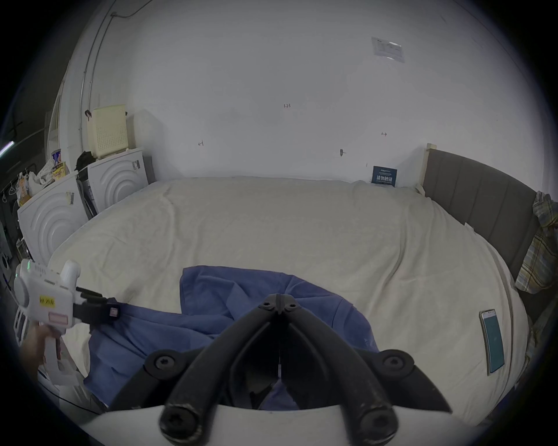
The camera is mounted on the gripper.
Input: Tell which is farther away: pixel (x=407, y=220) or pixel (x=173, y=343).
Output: pixel (x=407, y=220)
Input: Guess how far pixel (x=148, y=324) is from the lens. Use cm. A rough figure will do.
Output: 18 centimeters
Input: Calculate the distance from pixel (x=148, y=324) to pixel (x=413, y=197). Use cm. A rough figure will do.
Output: 111 centimeters
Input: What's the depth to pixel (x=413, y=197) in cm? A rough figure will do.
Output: 69 centimeters
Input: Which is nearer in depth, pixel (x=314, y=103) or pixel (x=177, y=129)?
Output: pixel (x=314, y=103)
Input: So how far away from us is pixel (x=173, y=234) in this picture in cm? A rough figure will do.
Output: 44 centimeters
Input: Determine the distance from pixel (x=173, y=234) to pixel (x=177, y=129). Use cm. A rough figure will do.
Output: 110 centimeters
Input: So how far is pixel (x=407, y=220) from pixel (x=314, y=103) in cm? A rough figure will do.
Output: 82 centimeters
